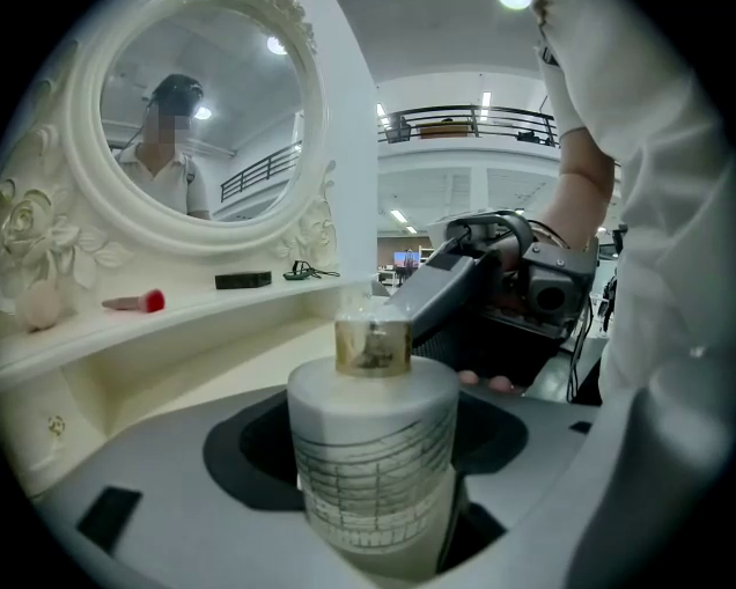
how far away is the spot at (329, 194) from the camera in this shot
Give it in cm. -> Maybe 44.2 centimetres.
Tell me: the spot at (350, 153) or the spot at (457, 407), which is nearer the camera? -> The spot at (457, 407) sits closer.
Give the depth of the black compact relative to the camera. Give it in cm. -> I'd estimate 19.8 centimetres.
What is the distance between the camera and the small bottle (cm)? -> Roughly 5.6 centimetres.
